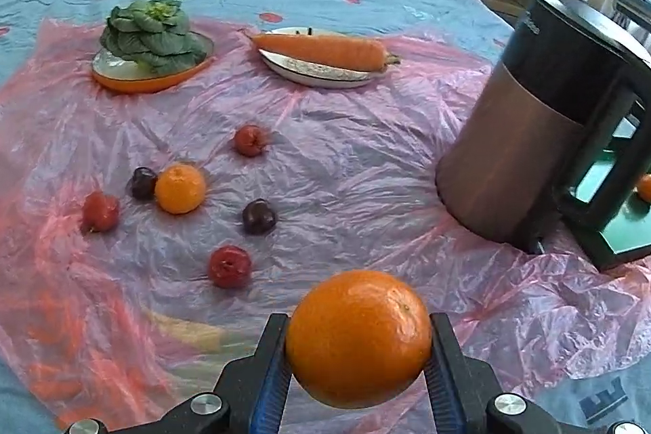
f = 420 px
Operator: Quick one: is the round orange tangerine near (358, 338) under 6 centimetres wide? (Y/N)
Robot: Y
